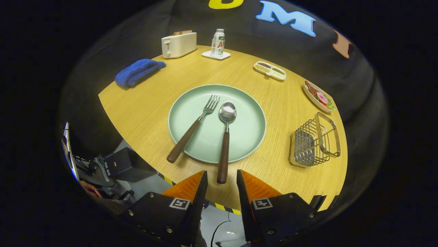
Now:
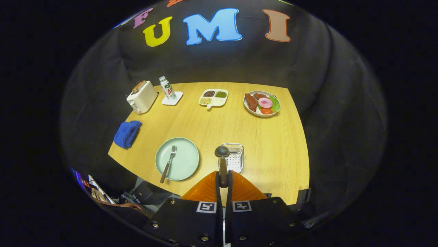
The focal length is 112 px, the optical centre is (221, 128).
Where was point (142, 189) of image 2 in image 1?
[120, 158]
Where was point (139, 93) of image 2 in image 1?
[182, 36]
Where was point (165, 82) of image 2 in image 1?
[222, 34]
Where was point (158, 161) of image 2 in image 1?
[176, 113]
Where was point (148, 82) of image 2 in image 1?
[194, 33]
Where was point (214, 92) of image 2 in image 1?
[270, 66]
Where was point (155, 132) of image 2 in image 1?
[183, 77]
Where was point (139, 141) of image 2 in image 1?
[151, 82]
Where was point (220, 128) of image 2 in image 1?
[283, 100]
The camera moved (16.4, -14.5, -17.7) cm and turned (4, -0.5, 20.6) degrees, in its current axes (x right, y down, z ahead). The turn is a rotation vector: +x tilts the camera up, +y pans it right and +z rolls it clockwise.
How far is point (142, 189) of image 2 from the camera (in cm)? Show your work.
In image 1: (120, 158)
Lens distortion: too large to triangulate
Estimated depth ≈ 62.7 cm
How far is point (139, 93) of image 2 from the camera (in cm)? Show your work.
In image 1: (182, 36)
Lens distortion: too large to triangulate
Estimated depth ≈ 53.9 cm
